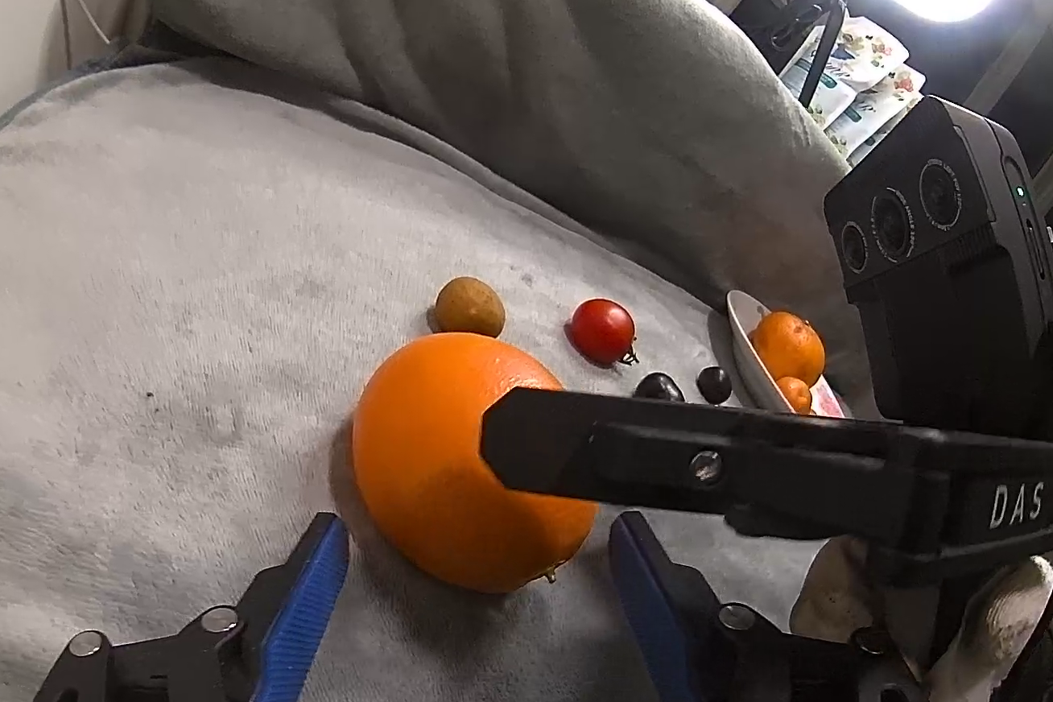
> the red tomato at <602, 331> broader than 2 in
Reply YES or NO.
NO
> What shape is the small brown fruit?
The small brown fruit is round, like a little ball.
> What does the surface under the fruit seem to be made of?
It seems to be made of soft, fuzzy grey fabric.
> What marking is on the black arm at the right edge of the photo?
The white letters "DAS"
